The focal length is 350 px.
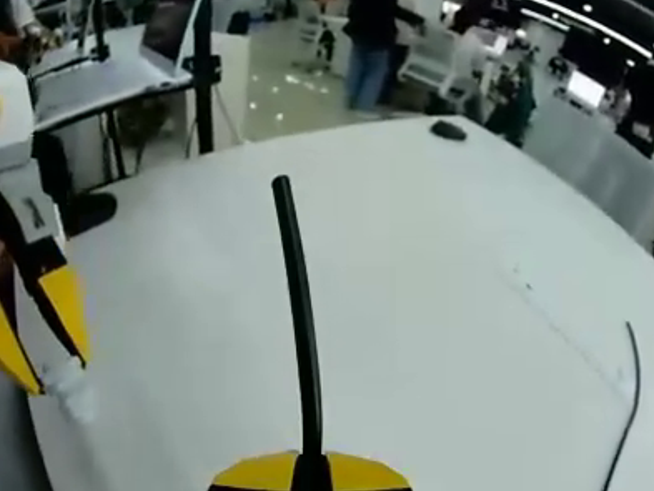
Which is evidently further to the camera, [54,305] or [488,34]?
[488,34]

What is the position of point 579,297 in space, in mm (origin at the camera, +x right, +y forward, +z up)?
(418, 465, -71)

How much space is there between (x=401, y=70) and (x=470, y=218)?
273.3cm

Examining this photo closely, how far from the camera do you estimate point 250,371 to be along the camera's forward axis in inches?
11.74

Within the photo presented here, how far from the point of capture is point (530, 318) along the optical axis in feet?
1.339

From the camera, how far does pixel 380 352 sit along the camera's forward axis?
337 mm

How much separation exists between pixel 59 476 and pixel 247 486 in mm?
259

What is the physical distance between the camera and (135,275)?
35.8 cm

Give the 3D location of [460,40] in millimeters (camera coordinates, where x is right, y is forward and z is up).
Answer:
(1071, 2308, 1635)

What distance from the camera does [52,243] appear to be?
143mm

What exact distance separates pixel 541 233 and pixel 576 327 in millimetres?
225

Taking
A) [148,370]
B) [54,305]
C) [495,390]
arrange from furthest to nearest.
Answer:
[495,390], [148,370], [54,305]

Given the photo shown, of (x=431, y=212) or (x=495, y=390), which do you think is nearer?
(x=495, y=390)

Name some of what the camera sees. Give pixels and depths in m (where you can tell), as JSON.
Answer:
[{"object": "gland", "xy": [70, 391], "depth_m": 0.112}, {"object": "cable", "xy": [298, 318]}]

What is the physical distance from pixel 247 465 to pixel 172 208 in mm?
438

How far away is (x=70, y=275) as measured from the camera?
141 mm

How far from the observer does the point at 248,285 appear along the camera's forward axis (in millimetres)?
376

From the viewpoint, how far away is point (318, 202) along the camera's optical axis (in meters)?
0.520
